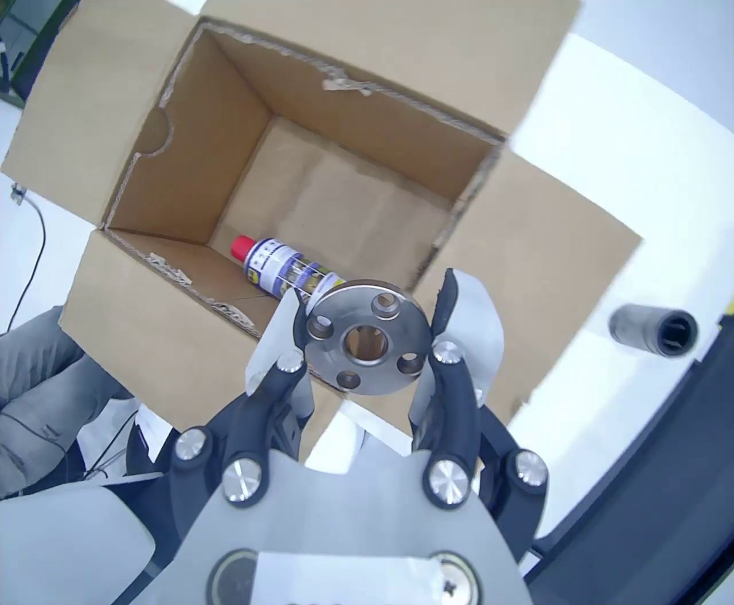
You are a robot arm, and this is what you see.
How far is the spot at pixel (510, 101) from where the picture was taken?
about 18.7 centimeters
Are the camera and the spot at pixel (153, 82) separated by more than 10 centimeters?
yes
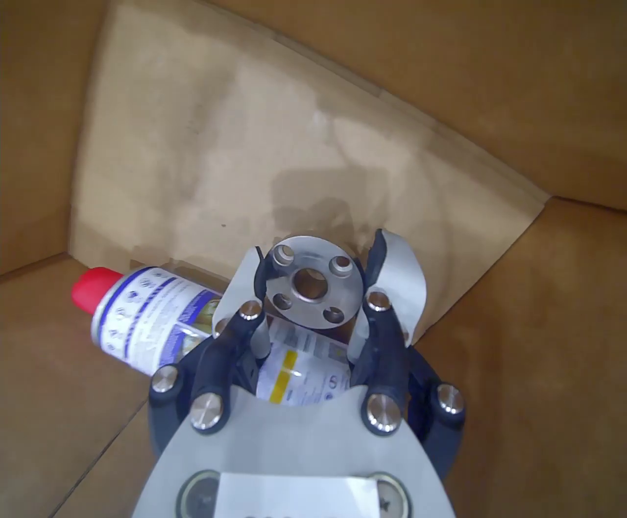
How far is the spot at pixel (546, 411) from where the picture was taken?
about 7.5 centimeters
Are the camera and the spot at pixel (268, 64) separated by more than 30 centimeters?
no
